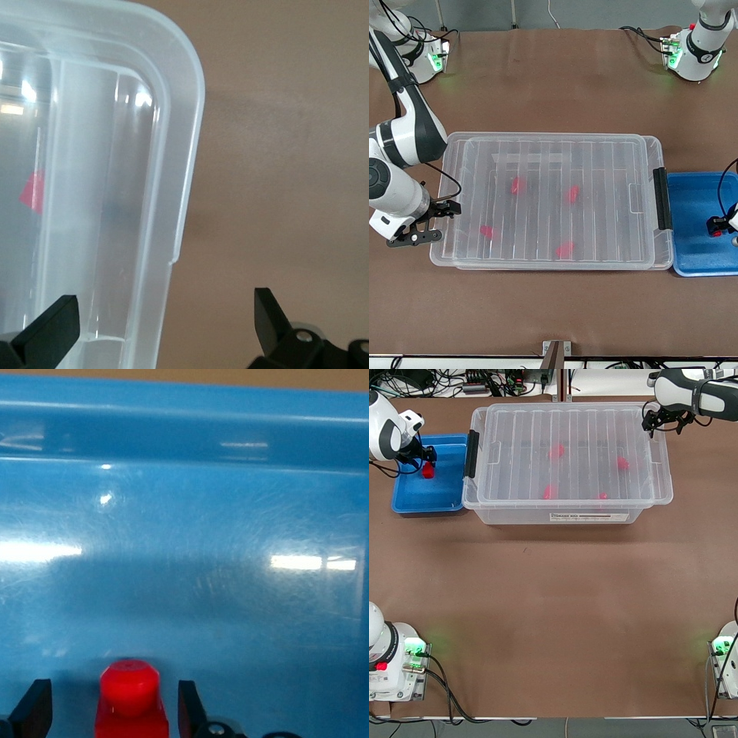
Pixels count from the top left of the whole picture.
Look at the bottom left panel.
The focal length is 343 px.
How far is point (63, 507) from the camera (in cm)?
16.4
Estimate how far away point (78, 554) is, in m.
0.165
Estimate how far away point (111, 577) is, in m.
0.167
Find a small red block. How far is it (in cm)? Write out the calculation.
Position in the image: (132, 737)
Edge pixels: (95, 724), (168, 724)
Apparent size = 168 - 95 = 73 px
Actual size ≈ 3.0 cm
Depth = focal length * actual size / apparent size = 343 * 3.0 / 73 = 14.1 cm
